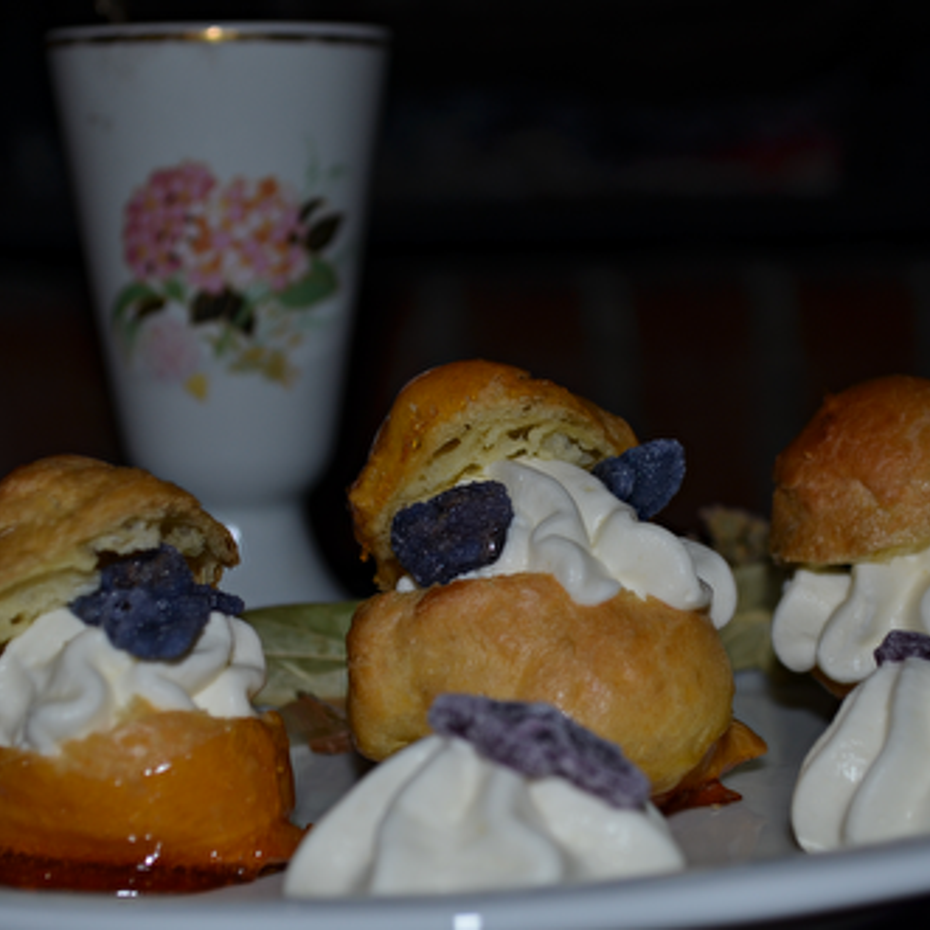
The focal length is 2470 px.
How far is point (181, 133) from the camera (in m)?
0.399
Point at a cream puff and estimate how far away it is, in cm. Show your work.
Position in the image: (535, 574)
Edges: (383, 428), (743, 760)
Apparent span = sqrt((743 - 383)^2 + (760 - 428)^2) = 490 px
Physical span: about 6.3 cm
Distance = focal length * physical span / apparent span = 2470 * 6.3 / 490 = 31.8 cm
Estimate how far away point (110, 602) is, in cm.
30.7
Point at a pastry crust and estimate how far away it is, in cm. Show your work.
Position in the image: (546, 661)
Edges: (349, 642), (731, 692)
Apparent span = sqrt((731 - 349)^2 + (692 - 642)^2) = 385 px
Physical span: about 4.9 cm
Distance = focal length * physical span / apparent span = 2470 * 4.9 / 385 = 31.4 cm
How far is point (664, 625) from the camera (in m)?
0.316
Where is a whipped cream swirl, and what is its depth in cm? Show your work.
Position in the image: (470, 830)
Edges: (304, 838), (667, 830)
Apparent span = sqrt((667 - 304)^2 + (838 - 830)^2) = 363 px
Physical span: about 4.1 cm
Distance = focal length * physical span / apparent span = 2470 * 4.1 / 363 = 27.9 cm
